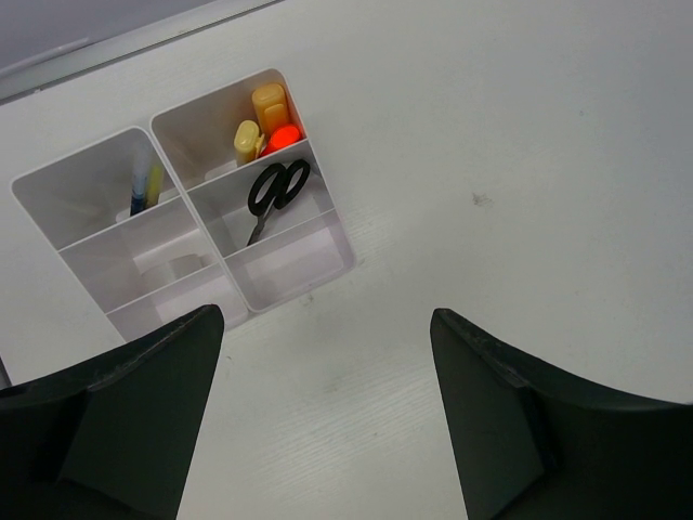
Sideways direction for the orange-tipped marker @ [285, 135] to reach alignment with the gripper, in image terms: right.
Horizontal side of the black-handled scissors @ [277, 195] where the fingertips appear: right
